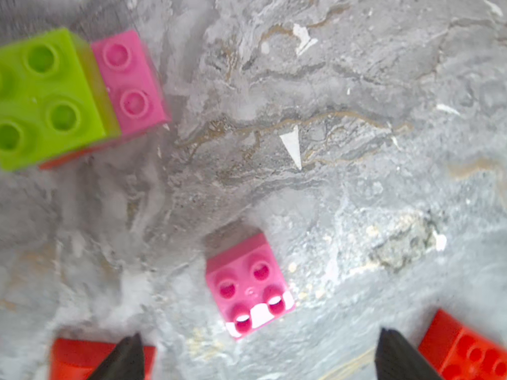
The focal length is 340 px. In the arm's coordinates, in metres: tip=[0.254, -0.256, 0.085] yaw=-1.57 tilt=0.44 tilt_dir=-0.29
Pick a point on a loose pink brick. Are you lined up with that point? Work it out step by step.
Loose pink brick: pixel (249, 286)
Going straight down, the gripper lands at: (245, 276)
Offset right in the image ≈ 0.002 m
Offset up in the image ≈ -0.005 m
Image right, in the arm's axes = (cos(yaw), sin(yaw)) = (cos(-1.57), sin(-1.57)) = (0.001, -1.000)
Image up, in the arm's axes = (-sin(yaw), cos(yaw)) = (1.000, 0.001)
Move = offset right × image right + offset up × image up = 0.002 × (0.001, -1.000) + (-0.005) × (1.000, 0.001) = (-0.005, -0.002) m
Target = tip + move = (0.254, -0.256) + (-0.005, -0.002) = (0.249, -0.258) m
Length of the move = √((-0.005)² + (-0.002)²) = 0.005 m
Lined up (within 0.02 m)? 0.005 < 0.02, so yes
